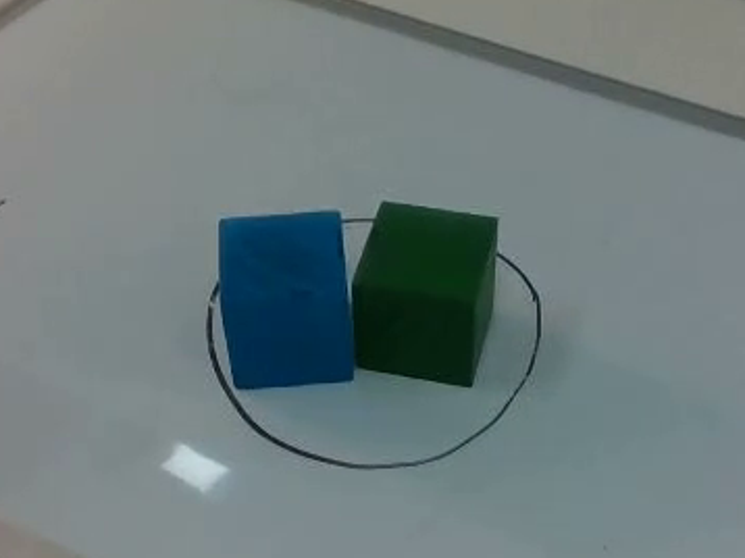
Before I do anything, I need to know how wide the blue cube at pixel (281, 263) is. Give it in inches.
approx. 1.9 in
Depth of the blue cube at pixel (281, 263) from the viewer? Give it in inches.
approx. 19.2 in
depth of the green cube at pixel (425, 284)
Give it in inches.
approx. 18.9 in
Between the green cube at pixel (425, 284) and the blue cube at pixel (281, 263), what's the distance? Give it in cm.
approx. 5.7 cm
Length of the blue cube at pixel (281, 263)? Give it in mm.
approx. 68 mm
